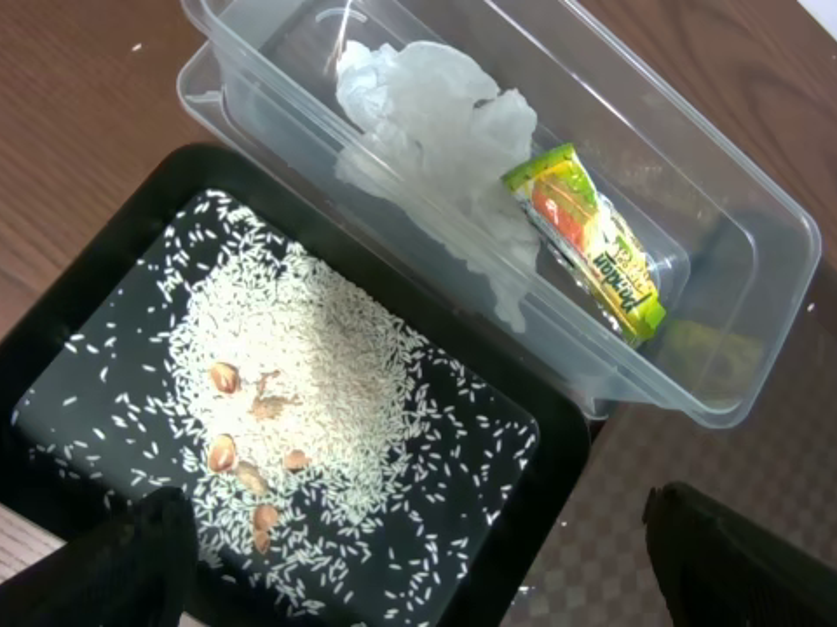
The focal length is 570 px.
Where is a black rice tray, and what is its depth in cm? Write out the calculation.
Location: (396, 462)
Edge pixels: (53, 289), (522, 574)
Size in the image = sqrt((522 - 53)**2 + (574 - 289)**2) = 549 px
Actual size ~ 28.5 cm
Distance from the camera = focal length * actual size / size in the image = 570 * 28.5 / 549 = 29.6 cm
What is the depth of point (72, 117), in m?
0.303
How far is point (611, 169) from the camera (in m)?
0.361
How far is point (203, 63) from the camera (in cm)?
32.2
